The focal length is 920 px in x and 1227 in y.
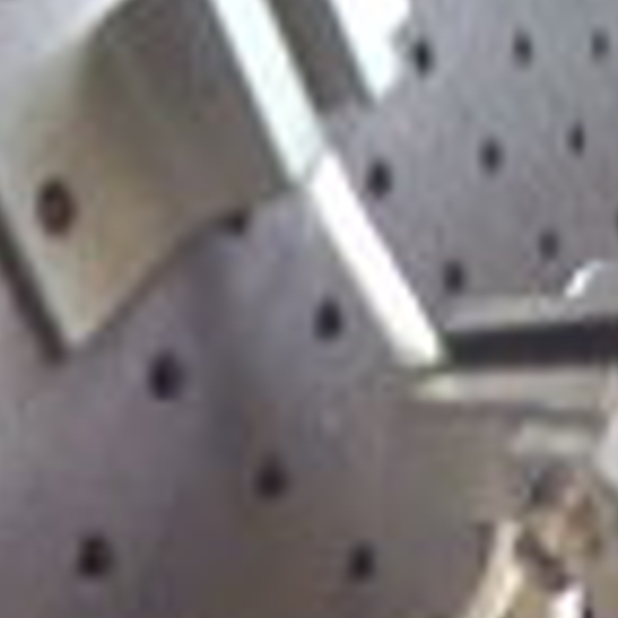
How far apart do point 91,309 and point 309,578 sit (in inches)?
2.27

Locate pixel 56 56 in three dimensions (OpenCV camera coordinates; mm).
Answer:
(-38, -29, 133)

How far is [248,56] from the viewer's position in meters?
0.125

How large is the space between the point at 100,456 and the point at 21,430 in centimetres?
1.4

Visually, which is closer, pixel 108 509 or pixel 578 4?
pixel 108 509

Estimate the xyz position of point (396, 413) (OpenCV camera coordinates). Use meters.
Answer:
(0.017, 0.015, 0.180)

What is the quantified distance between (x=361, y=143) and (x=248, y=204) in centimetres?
4.7

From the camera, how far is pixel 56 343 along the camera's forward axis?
13.4 centimetres

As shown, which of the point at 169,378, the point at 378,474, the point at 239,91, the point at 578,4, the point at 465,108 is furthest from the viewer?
the point at 578,4

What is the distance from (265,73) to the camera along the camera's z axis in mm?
126

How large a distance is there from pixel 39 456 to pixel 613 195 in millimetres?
163

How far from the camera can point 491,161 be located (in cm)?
20.6

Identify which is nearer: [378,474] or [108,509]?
[108,509]

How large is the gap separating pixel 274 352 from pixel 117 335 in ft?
0.102

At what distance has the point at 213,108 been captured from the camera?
0.434 feet

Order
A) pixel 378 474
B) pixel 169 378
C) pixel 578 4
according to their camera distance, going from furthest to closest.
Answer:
pixel 578 4 → pixel 378 474 → pixel 169 378

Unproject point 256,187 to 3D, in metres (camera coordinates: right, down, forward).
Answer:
(-0.008, -0.013, 0.134)

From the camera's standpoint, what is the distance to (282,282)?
16.4 centimetres

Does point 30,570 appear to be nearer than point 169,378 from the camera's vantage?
Yes

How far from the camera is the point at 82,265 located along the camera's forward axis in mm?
135

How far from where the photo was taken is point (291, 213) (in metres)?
0.165

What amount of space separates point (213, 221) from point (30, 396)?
0.039m

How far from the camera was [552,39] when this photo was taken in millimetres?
220
